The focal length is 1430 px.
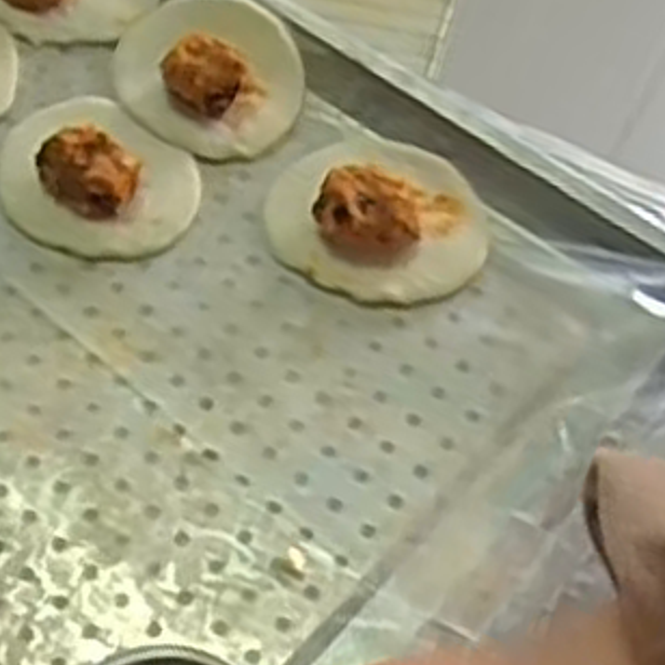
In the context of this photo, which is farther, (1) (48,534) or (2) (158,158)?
(2) (158,158)

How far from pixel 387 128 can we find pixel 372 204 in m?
0.06

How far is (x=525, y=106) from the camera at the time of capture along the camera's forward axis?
186.3 cm

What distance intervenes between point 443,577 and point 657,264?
0.17 meters

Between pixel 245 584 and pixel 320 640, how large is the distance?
0.04 metres

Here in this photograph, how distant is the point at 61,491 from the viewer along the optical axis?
0.57m

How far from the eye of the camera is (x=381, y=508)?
22.64 inches

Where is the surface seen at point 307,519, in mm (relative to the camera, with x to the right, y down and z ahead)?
(-10, 73, 571)

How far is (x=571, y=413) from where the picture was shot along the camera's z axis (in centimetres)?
58.5

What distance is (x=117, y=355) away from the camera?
1.971 ft

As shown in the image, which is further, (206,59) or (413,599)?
(206,59)

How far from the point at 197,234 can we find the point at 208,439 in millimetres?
104

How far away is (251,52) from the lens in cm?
67.6

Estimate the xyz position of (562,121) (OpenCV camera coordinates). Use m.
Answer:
(0.294, -0.271, 1.848)

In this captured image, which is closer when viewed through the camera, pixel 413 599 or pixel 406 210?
pixel 413 599

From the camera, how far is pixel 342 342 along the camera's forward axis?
61.3 centimetres

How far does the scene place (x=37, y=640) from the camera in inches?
21.16

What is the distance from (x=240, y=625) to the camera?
21.51 inches

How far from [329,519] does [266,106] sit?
204 mm

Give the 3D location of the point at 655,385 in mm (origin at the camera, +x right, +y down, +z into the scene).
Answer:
(128, 20, 584)

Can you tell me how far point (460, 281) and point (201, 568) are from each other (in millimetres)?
170
